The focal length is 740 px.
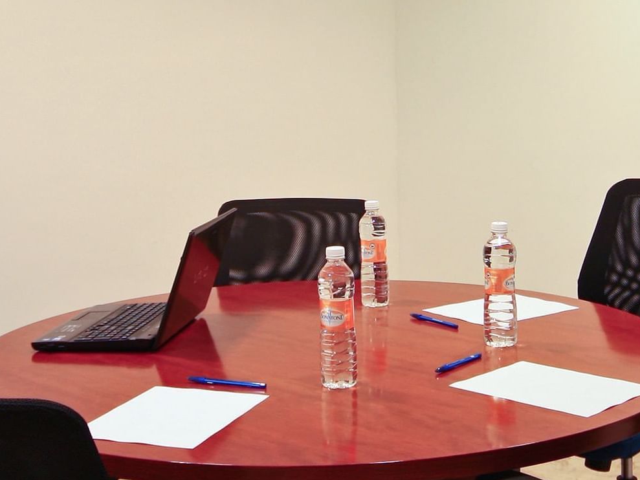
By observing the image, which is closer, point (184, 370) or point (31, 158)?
point (184, 370)

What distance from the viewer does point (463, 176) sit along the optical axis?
153 inches

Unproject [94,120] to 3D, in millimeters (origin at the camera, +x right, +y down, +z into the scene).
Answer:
(-926, -492, 3002)

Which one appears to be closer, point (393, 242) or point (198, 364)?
point (198, 364)

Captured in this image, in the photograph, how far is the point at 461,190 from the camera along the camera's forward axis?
3.89 meters

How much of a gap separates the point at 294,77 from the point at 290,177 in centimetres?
50

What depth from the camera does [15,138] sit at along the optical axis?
2797mm

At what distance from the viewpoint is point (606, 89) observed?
10.6 feet

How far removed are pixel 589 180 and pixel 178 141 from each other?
5.97 ft

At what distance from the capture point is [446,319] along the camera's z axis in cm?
173

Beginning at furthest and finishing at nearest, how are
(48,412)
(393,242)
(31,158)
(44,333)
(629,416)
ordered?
(393,242) → (31,158) → (44,333) → (629,416) → (48,412)

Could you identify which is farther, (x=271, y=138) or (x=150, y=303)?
(x=271, y=138)

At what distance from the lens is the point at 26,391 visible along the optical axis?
1.28m

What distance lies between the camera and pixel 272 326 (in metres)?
1.73

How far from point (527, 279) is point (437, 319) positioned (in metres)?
2.03

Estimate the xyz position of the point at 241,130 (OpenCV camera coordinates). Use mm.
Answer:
(-375, -517, 3508)

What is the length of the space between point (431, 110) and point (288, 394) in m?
2.99

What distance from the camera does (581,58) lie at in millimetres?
3305

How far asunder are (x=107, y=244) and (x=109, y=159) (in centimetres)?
36

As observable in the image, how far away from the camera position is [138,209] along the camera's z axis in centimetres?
318

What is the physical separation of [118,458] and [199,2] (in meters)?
2.69

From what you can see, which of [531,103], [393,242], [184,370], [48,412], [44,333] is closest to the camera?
[48,412]

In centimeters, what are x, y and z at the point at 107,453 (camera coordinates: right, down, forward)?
(-29, 29, 101)
